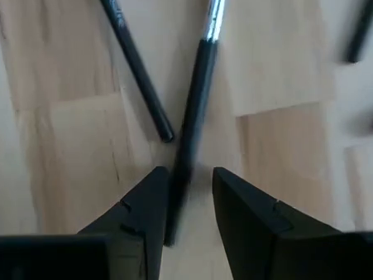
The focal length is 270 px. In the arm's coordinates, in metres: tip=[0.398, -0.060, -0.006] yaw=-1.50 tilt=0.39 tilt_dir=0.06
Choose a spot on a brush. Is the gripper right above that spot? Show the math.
Brush: at (194, 98)
Going straight down, the gripper lands at: (193, 176)
Offset right in the image ≈ 0.000 m
Offset up in the image ≈ 0.031 m
Image right, in the arm's axes = (cos(yaw), sin(yaw)) = (cos(-1.50), sin(-1.50)) = (0.071, -0.997)
Image up, in the arm's axes = (-sin(yaw), cos(yaw)) = (0.997, 0.071)
Move = offset right × image right + offset up × image up = 0.000 × (0.071, -0.997) + 0.031 × (0.997, 0.071) = (0.031, 0.002) m
Target = tip + move = (0.398, -0.060) + (0.031, 0.002) = (0.429, -0.058) m
Length of the move = √(0.031² + 0.002²) = 0.031 m
Lined up (within 0.02 m)? 0.031 ≥ 0.02, so no
